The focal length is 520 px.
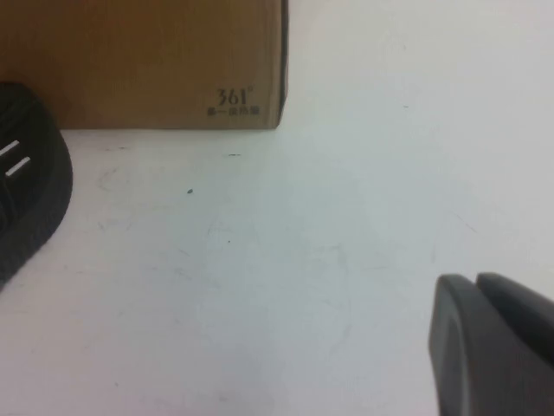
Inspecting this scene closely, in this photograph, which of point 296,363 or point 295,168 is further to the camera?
point 295,168

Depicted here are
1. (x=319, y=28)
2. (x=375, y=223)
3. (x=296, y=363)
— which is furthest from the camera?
(x=319, y=28)

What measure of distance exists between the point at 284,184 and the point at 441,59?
0.718ft

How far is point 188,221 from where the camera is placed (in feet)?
1.02

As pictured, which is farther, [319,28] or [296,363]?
[319,28]

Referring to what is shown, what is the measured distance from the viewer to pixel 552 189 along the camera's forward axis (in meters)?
0.33

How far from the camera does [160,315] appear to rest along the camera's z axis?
261 millimetres

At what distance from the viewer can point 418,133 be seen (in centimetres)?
37.5

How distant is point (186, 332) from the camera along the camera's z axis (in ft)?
0.83

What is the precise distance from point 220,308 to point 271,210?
7.8 centimetres

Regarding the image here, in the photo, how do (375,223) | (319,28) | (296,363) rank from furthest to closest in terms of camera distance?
(319,28) → (375,223) → (296,363)

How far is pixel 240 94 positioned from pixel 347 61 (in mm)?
137

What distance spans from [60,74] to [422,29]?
13.20 inches

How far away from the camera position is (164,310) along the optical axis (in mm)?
263

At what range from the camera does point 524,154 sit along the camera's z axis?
0.35 meters

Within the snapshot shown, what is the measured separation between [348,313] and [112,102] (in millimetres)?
226

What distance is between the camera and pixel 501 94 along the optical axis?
16.19 inches

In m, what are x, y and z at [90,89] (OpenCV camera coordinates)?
(-0.123, -0.086, 0.362)

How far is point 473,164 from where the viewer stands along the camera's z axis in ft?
1.14

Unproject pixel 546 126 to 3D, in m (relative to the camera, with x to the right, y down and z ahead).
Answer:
(0.199, -0.063, 0.377)

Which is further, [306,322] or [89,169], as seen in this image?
[89,169]

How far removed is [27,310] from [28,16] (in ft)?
0.60

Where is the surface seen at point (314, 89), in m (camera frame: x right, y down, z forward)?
(0.037, -0.101, 0.425)
